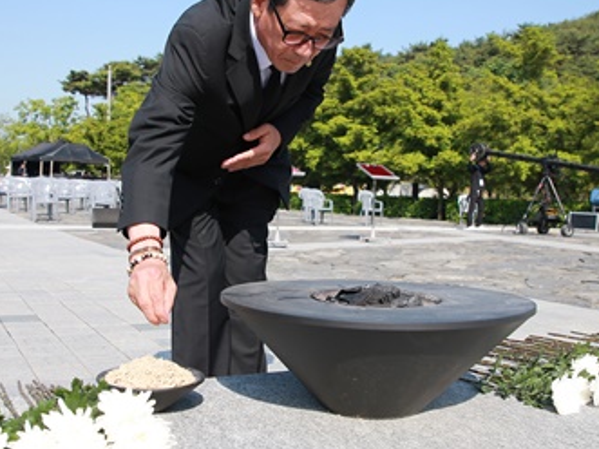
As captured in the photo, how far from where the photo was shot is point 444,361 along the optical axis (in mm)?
2312

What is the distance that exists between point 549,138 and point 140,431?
27.5m

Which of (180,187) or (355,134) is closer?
(180,187)

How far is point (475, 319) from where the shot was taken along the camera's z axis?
222 centimetres

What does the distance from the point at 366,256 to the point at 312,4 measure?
954cm

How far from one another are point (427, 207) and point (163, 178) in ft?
94.3

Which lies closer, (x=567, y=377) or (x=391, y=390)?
(x=391, y=390)

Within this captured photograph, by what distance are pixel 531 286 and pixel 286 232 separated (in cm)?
867

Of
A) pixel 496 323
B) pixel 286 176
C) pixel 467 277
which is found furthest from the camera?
pixel 467 277

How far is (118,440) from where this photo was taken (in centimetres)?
193

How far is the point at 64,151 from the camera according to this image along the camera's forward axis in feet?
103

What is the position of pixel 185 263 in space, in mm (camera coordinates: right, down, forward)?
(-460, 156, 3176)

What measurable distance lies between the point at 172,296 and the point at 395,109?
29488mm

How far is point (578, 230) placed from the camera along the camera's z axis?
21985 mm

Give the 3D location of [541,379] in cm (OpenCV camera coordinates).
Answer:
(86, 55, 286)

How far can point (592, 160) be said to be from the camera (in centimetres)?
2594

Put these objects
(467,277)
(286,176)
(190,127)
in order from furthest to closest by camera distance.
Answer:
1. (467,277)
2. (286,176)
3. (190,127)

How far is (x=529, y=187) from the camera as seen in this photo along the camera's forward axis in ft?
98.1

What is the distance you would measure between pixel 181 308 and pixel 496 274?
7259 millimetres

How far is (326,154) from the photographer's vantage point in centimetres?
3406

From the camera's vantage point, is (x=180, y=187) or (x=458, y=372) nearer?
(x=458, y=372)

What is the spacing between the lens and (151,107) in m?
2.55

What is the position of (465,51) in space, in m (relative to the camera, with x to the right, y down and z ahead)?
(16.17, -16.83, 77.23)
